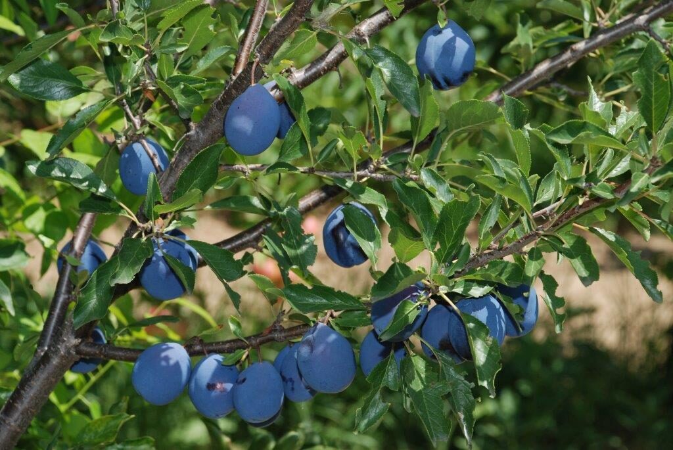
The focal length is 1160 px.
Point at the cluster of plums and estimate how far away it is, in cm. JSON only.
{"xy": [249, 382], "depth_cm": 71.1}
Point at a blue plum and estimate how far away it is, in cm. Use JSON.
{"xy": [252, 121], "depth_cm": 69.1}
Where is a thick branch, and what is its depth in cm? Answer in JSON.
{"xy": [192, 347], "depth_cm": 74.9}
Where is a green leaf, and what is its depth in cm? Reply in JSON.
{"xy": [426, 397], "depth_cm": 65.6}
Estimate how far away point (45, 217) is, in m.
0.923
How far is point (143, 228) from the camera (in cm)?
71.3
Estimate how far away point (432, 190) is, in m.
0.688
